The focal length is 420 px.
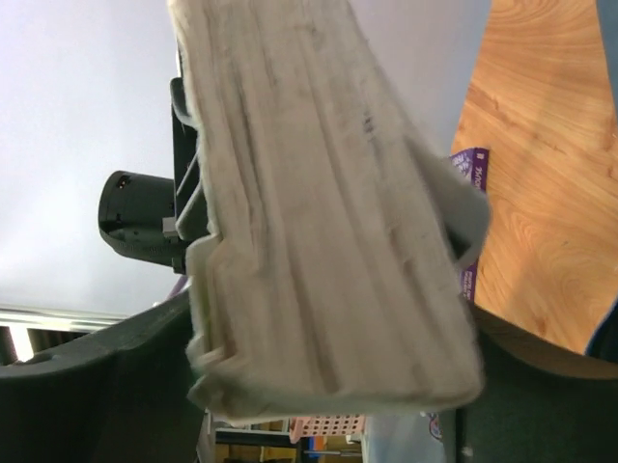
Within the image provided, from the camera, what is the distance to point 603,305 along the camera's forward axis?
27.8 centimetres

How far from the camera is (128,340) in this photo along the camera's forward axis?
0.287 feet

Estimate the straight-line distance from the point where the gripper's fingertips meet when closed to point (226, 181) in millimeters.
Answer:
74

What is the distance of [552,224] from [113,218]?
13.99 inches

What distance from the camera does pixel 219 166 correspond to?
8.5cm

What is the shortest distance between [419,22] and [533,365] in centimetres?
62.0

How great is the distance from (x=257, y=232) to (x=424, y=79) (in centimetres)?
61.4

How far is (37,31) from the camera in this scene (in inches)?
24.38

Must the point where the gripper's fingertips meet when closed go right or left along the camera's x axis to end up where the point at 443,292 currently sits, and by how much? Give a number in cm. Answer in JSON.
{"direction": "right", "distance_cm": 2.0}

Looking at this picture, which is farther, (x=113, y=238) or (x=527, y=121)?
(x=527, y=121)

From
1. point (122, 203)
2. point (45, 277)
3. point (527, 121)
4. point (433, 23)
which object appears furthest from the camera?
point (45, 277)

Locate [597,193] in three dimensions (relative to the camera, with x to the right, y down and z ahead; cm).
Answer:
(21.9, -2.9, 29.7)

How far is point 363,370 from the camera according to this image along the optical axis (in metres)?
0.072

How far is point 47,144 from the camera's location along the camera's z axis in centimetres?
70.4

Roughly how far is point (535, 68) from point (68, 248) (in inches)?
31.92

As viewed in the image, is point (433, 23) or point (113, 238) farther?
point (433, 23)

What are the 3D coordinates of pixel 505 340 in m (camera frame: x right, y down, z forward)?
(0.040, 0.022, 0.082)

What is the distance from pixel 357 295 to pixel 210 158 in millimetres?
40

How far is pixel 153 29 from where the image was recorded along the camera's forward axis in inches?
24.06

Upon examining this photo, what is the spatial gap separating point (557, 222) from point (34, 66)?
732mm

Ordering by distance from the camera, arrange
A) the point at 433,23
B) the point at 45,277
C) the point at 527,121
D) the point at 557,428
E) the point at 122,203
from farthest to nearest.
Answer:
the point at 45,277 → the point at 433,23 → the point at 527,121 → the point at 122,203 → the point at 557,428

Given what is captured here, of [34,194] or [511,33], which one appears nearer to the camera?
[511,33]

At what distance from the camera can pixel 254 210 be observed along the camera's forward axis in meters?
0.082

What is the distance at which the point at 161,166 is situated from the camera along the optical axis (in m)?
0.714

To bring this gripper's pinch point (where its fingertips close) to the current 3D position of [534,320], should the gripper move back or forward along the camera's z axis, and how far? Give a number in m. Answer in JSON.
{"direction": "forward", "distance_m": 0.211}

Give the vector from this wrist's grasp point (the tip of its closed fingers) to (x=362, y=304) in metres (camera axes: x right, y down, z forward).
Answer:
(0.005, -0.005, -0.074)

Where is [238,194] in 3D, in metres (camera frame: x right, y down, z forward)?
(-0.014, -0.007, 0.083)
